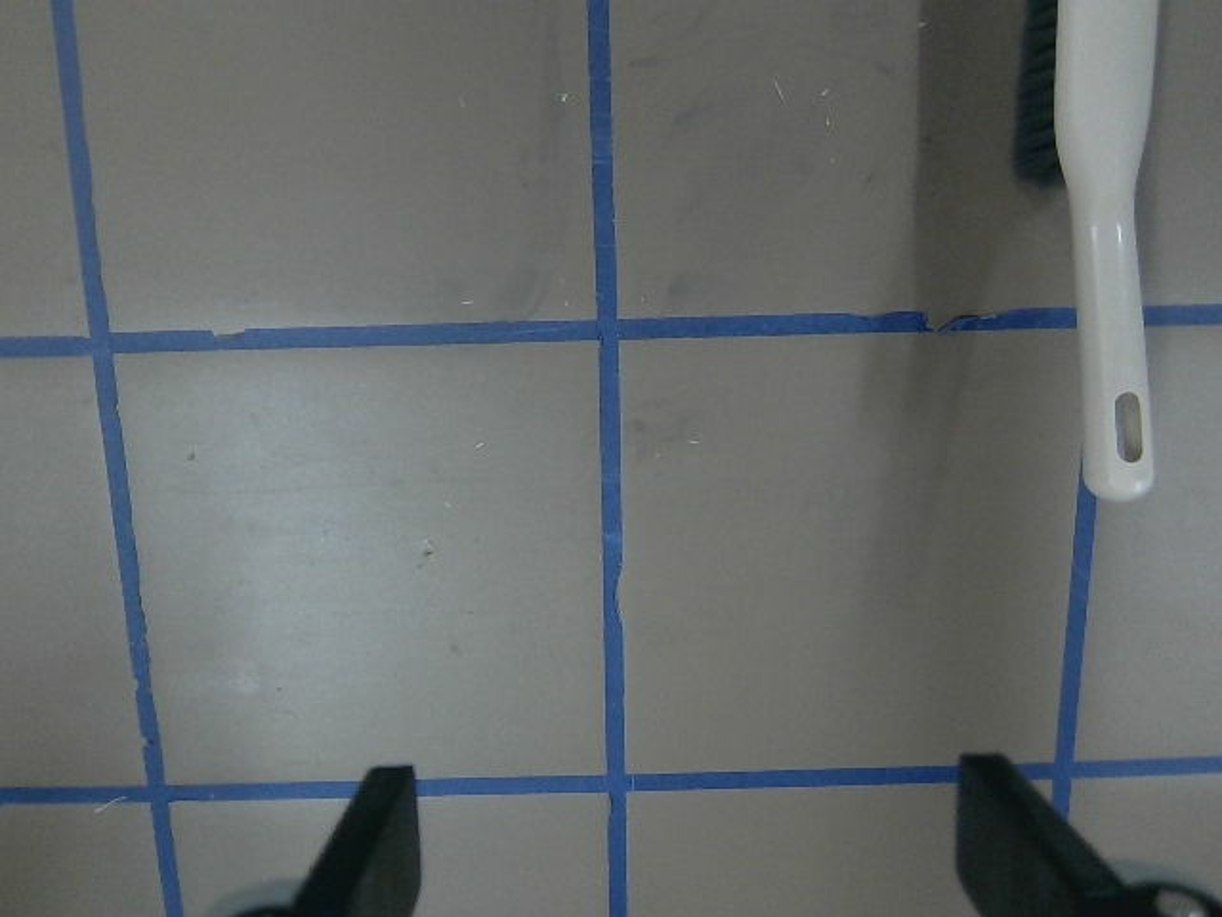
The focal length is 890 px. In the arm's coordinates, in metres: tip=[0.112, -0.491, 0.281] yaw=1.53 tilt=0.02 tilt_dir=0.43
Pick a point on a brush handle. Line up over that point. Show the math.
Brush handle: pixel (1104, 37)
Where the gripper would land: (637, 506)
Gap right in the picture ≈ 0.189 m
Gap up in the picture ≈ 0.198 m
Picture right, in the arm's axes = (cos(yaw), sin(yaw)) = (cos(1.53), sin(1.53)) = (0.041, 0.999)
Picture up, in the arm's axes = (-sin(yaw), cos(yaw)) = (-0.999, 0.041)
Move = gap right * picture right + gap up * picture up = 0.189 * (0.041, 0.999) + 0.198 * (-0.999, 0.041) = (-0.190, 0.197) m
Goal = tip + move = (0.112, -0.491) + (-0.190, 0.197) = (-0.078, -0.294) m
Distance to move = sqrt((-0.190)^2 + 0.197^2) = 0.274 m
Lined up before the move (within 0.02 m)? 0.274 >= 0.02, so no
